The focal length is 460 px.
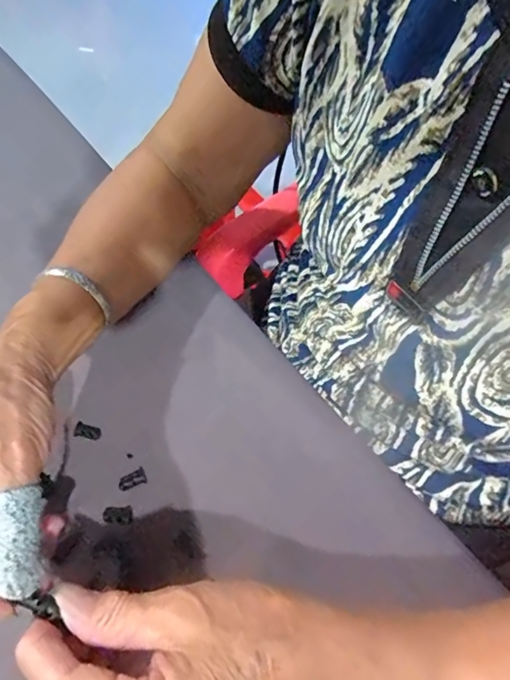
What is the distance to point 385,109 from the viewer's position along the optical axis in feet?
0.703

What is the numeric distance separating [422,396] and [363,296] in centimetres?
6.7

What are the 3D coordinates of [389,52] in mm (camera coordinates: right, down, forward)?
(60, -129, 208)

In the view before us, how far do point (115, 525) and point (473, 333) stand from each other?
0.740 feet

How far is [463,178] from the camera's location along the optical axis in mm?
198

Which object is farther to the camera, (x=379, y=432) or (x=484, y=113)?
(x=379, y=432)

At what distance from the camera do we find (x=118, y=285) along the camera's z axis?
306mm

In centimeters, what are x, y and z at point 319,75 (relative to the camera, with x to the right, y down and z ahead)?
(3.4, -14.0, 24.4)

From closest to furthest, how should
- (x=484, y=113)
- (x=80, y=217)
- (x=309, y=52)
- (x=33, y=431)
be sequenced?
(x=484, y=113) → (x=33, y=431) → (x=309, y=52) → (x=80, y=217)

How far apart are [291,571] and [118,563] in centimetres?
9.9

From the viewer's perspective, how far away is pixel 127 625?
0.192 meters

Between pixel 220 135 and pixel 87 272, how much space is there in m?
0.136

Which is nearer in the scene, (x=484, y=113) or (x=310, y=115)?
(x=484, y=113)

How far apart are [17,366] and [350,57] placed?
0.226 m

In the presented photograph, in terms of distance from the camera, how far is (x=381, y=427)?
1.016 feet

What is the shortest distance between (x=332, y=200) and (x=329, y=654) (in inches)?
8.84

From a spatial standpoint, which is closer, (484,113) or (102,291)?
(484,113)

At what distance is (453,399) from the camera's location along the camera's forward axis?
0.238 m

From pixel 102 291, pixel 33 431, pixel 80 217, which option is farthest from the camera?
pixel 80 217

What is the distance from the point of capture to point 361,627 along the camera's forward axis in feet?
0.658

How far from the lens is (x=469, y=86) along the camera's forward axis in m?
0.183

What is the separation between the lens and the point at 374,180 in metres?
0.234

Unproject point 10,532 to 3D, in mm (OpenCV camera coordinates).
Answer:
(-100, 79, 188)
